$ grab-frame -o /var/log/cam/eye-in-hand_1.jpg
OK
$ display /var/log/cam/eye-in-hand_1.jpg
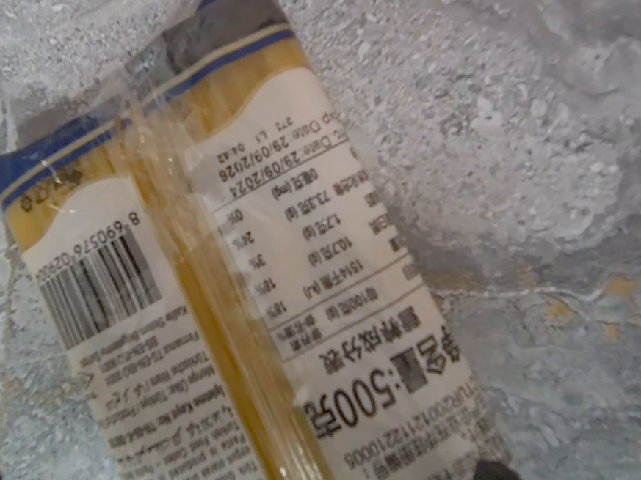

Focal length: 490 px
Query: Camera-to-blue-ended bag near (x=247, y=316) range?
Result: 111 mm.
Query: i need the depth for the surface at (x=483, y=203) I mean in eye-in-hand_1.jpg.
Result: 135 mm.
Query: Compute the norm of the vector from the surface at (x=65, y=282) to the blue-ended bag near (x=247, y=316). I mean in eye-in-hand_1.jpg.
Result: 44 mm.
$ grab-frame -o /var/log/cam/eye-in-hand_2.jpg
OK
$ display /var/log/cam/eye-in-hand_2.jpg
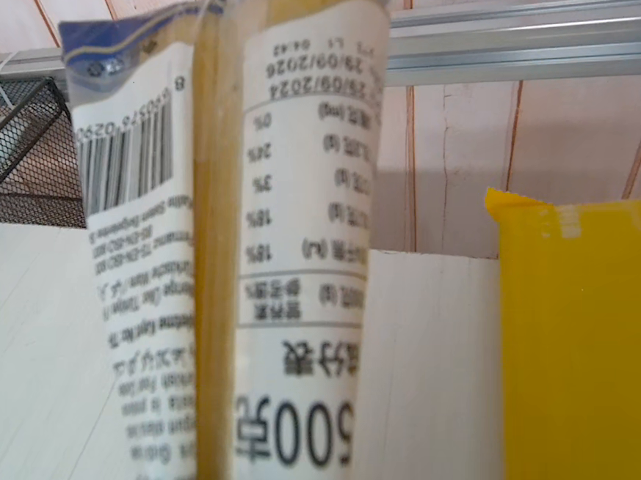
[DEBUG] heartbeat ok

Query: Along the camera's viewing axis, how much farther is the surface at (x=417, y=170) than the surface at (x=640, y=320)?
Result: 235 mm.
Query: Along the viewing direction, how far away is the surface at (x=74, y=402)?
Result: 199 mm.
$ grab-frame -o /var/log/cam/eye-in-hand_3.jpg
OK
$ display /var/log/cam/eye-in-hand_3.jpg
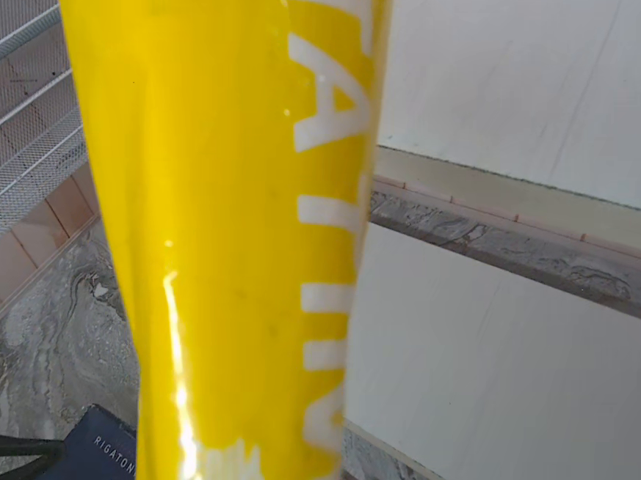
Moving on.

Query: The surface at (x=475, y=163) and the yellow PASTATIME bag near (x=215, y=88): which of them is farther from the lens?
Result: The surface at (x=475, y=163).
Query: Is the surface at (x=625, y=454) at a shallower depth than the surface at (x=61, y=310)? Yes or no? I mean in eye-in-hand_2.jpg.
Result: Yes.
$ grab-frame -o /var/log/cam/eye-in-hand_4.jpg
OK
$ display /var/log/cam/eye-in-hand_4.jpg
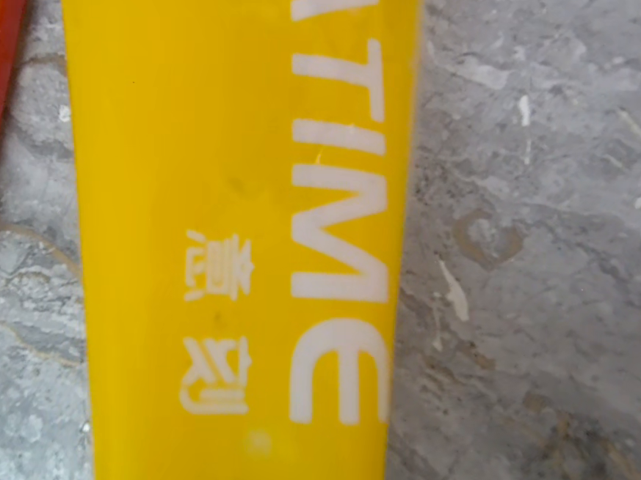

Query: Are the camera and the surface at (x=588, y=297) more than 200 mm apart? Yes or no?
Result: No.
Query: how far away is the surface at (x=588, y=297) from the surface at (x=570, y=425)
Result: 26 mm.
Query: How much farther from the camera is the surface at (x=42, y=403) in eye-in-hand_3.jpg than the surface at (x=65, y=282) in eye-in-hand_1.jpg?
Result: 416 mm.
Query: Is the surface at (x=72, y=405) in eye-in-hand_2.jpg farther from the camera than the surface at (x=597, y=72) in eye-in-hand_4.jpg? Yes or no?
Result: Yes.
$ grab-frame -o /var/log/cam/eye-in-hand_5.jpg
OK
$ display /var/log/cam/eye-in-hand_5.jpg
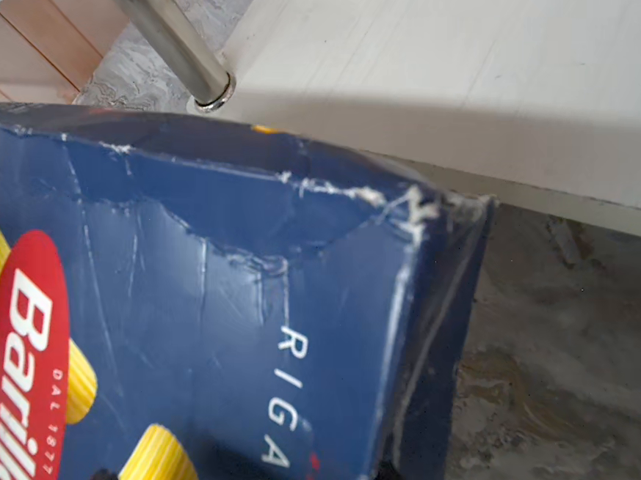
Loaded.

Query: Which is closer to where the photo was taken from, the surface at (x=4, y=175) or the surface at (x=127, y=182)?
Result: The surface at (x=127, y=182).
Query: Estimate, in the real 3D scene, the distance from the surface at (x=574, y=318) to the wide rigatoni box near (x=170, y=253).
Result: 191 mm.
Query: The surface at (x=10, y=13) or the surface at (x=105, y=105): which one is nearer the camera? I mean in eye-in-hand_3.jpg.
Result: The surface at (x=105, y=105).
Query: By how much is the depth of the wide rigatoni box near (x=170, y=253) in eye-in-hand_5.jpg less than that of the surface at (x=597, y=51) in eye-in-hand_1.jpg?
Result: 41 mm.
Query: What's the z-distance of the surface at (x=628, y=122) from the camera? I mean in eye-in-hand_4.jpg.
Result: 122 mm.
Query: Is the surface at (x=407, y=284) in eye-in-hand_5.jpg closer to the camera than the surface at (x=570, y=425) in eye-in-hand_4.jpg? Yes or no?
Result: Yes.
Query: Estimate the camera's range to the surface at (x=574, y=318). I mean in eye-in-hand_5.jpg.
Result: 229 mm.
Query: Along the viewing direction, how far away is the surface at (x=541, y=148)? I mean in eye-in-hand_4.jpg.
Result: 122 mm.
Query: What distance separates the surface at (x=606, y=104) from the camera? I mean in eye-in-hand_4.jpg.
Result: 123 mm.
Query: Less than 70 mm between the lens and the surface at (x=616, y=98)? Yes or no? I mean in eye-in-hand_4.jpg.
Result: No.
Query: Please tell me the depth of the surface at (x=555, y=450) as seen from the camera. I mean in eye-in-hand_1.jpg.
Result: 136 mm.
